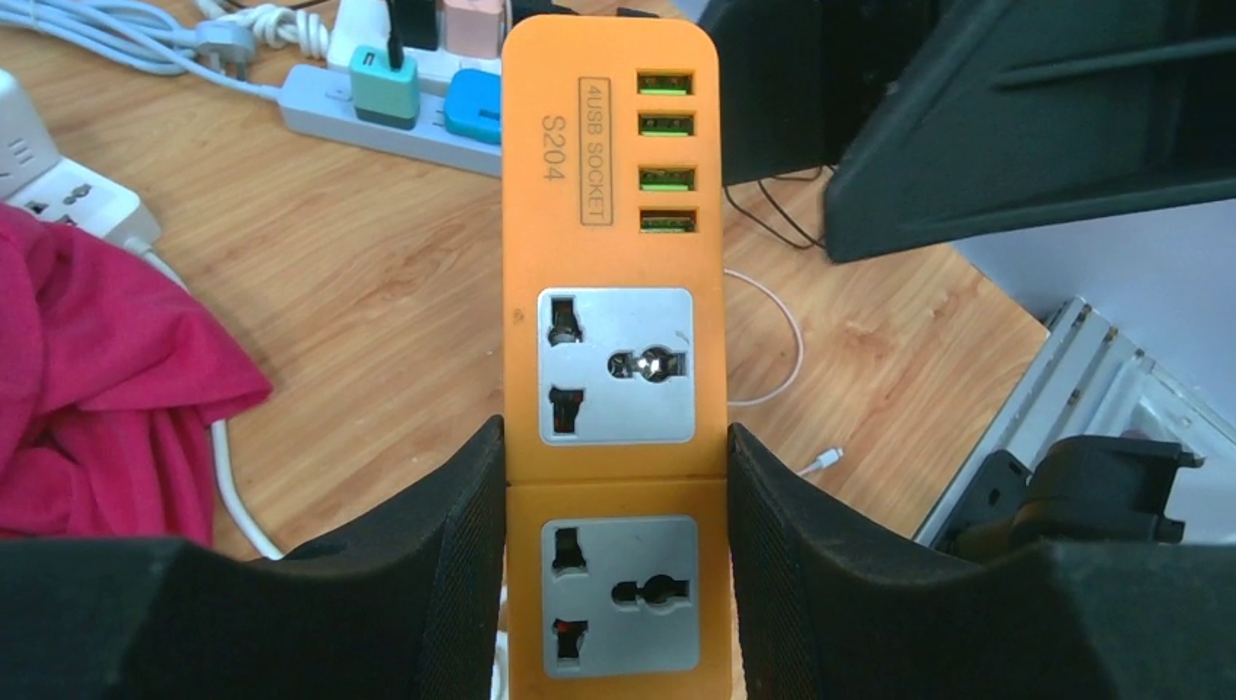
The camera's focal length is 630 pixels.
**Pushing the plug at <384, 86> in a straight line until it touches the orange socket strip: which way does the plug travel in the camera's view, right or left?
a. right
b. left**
a

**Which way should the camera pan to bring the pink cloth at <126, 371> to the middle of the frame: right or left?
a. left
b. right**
a

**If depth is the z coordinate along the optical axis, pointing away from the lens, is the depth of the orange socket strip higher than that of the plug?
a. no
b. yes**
a

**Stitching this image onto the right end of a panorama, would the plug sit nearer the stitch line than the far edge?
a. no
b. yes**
b

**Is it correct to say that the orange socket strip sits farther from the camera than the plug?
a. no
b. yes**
a

